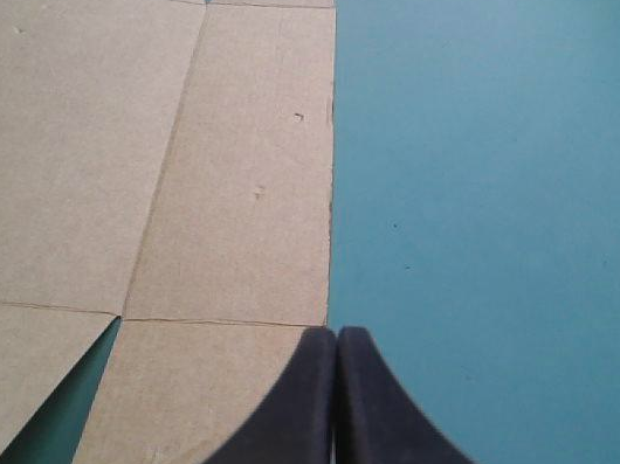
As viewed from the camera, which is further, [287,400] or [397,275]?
[397,275]

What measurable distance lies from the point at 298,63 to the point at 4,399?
26.8 cm

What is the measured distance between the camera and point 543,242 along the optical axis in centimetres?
30.7

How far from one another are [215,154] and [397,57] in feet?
0.508

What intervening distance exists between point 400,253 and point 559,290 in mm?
81

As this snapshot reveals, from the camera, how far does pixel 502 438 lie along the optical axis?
0.245m

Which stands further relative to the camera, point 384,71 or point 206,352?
point 384,71

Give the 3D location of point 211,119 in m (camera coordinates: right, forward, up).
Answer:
(-0.062, 0.363, 0.070)

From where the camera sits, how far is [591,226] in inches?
12.35

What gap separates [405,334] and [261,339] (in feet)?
0.222

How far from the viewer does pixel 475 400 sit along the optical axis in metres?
0.255

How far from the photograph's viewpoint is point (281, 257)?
29.8 centimetres

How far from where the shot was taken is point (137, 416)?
0.246 m

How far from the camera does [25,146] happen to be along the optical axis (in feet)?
1.107

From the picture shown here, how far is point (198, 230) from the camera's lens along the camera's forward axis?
0.307 metres

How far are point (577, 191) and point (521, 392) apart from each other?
133 millimetres

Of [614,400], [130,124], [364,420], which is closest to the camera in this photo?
[364,420]

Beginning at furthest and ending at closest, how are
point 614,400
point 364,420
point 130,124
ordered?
point 130,124 → point 614,400 → point 364,420

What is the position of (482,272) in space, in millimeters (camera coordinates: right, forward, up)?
(89, 295, -21)

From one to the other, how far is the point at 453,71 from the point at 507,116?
54 millimetres

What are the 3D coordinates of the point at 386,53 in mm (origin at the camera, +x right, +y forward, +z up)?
(55, 410, 128)

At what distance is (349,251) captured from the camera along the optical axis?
30.2cm
